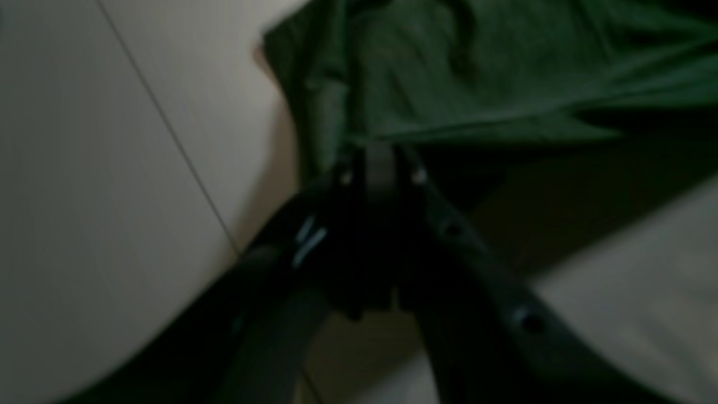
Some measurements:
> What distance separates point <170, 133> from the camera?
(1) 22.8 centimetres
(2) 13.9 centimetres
1
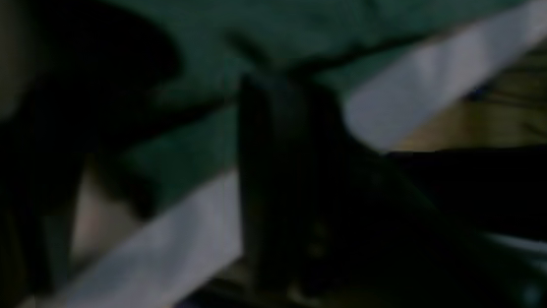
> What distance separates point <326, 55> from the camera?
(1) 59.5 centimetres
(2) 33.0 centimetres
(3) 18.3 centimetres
3
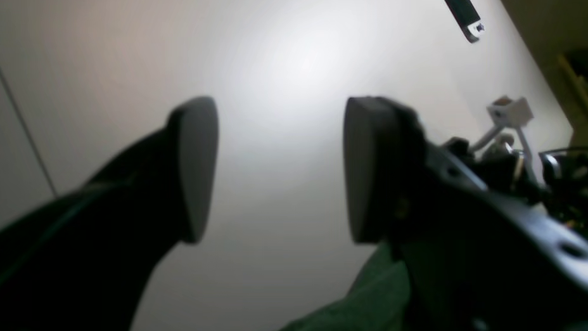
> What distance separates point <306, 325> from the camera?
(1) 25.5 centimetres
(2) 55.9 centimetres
1
